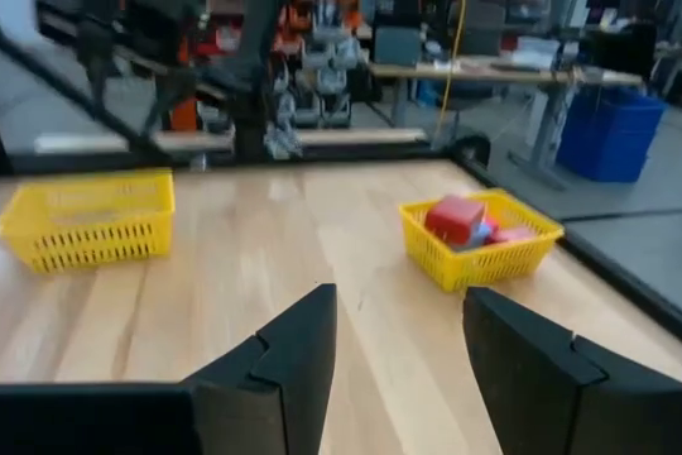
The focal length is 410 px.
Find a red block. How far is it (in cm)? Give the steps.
Position in the image: (454, 216)
Endpoints: (435, 204), (474, 229)
Size in the image = √((474 - 435)² + (229 - 204)²) = 46 px
True size ≈ 4.7 cm
Distance = focal length · true size / size in the image = 410 · 4.7 / 46 = 41.9 cm
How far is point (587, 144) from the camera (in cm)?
299.2
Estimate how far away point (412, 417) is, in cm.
29.5
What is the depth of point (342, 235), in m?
0.507
